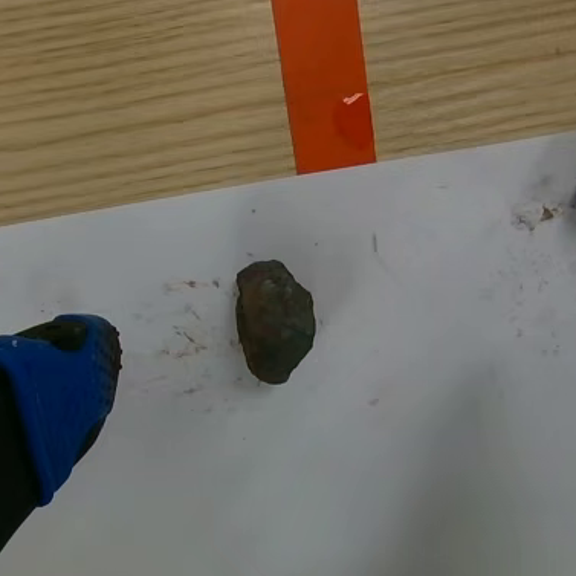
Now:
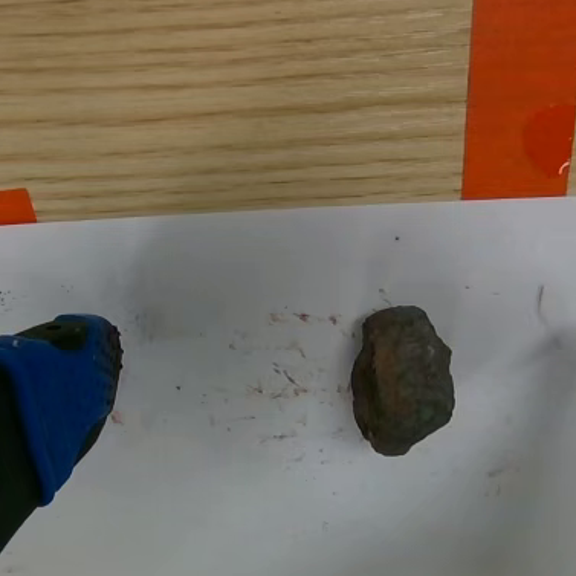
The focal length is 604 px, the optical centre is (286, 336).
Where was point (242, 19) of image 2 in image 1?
[110, 61]
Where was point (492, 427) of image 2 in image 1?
[362, 358]
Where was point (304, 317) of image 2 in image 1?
[192, 283]
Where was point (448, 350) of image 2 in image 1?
[308, 294]
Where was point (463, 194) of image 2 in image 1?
[298, 170]
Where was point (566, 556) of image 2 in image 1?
[453, 471]
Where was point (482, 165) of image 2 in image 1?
[307, 146]
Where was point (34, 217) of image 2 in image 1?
out of view
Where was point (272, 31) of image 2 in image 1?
[133, 67]
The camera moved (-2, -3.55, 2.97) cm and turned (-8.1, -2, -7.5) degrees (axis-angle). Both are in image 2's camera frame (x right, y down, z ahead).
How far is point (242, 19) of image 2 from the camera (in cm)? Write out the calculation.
Match in image 1: (110, 61)
Lens distortion: small
Corrected for the turn = (110, 61) rotated by (8.1, 2, 7.5) degrees = (165, -68)
Parallax in y = -68 - 19 = -87 px
Pixels from centre = -68 - 336 = -404 px
Depth = (focal length * move down - pixels from centre * move ahead) / parallax = (604 * (-3.55) - (-404) * 2.97) / (-87) = (-2144.2 - (-1199.88)) / (-87) = -944.32 / (-87) = 10.9 cm
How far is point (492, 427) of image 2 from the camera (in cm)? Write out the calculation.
Match in image 1: (362, 358)
Lens distortion: small
Corrected for the turn = (362, 358) rotated by (8.1, 2, 7.5) degrees = (386, 284)
Parallax in y = 284 - 427 = -143 px
Pixels from centre = 284 - 336 = -52 px
Depth = (focal length * move down - pixels from centre * move ahead) / parallax = (604 * (-3.55) - (-52) * 2.97) / (-143) = (-2144.2 - (-154.44)) / (-143) = -1989.76 / (-143) = 13.9 cm
